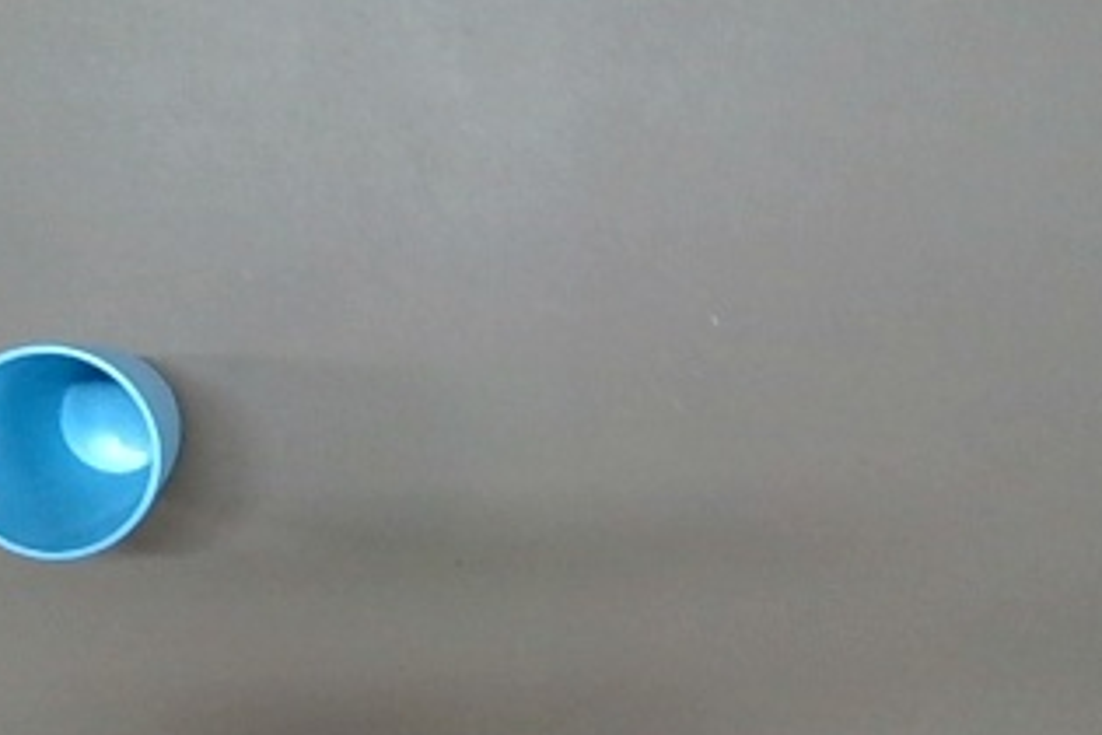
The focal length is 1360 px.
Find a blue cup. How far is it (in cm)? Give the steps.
Position in the image: (61, 439)
Opposite edges: (61, 348), (61, 558)
Apparent size = 558 - 348 = 210 px
Real size: about 8.8 cm
Distance = focal length * real size / apparent size = 1360 * 8.8 / 210 = 57.0 cm
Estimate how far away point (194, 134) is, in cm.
56.3
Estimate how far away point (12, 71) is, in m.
0.555
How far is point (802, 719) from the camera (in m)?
0.630
